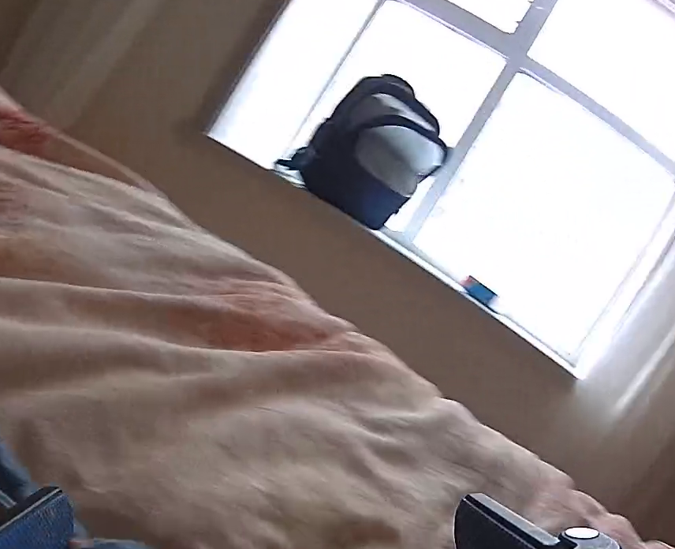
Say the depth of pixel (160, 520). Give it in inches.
6.2
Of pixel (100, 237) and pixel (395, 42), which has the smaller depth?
pixel (100, 237)
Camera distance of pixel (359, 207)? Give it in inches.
66.7
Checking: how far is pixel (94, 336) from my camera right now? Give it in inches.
8.7
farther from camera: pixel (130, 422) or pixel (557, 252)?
pixel (557, 252)
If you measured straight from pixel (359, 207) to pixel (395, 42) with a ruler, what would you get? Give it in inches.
35.3
